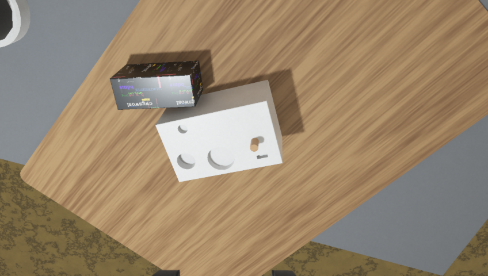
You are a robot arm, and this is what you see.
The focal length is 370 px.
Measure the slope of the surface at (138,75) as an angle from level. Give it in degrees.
88
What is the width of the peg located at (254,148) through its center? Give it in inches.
0.4
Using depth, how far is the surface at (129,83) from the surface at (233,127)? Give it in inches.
5.1
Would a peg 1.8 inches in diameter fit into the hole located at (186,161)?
no
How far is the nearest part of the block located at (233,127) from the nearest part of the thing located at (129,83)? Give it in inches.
0.2
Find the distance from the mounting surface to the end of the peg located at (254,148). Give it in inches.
0.6
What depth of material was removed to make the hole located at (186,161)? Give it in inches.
0.4
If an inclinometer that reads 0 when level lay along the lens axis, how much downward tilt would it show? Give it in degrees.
61
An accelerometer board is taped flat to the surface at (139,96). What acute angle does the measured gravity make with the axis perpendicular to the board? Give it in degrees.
0
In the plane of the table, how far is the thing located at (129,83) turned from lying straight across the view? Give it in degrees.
4
